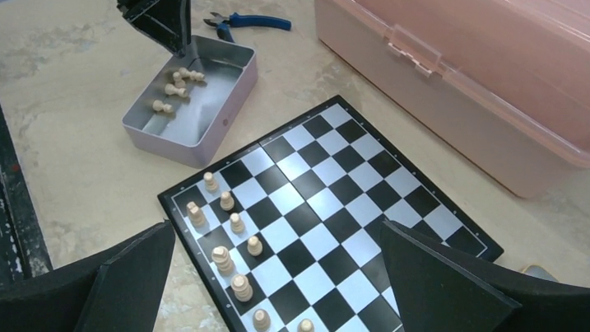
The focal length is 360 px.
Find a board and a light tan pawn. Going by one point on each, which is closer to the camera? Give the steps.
Board: at (321, 179), depth: about 43.9 cm
Light tan pawn: at (241, 286), depth: about 32.2 cm
Comparison: 32.2 < 43.9
Closer to the camera: light tan pawn
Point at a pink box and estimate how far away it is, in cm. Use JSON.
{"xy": [473, 21], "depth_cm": 36.4}
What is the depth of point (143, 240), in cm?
11.2
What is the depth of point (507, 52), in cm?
35.2
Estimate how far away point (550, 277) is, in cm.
33.5
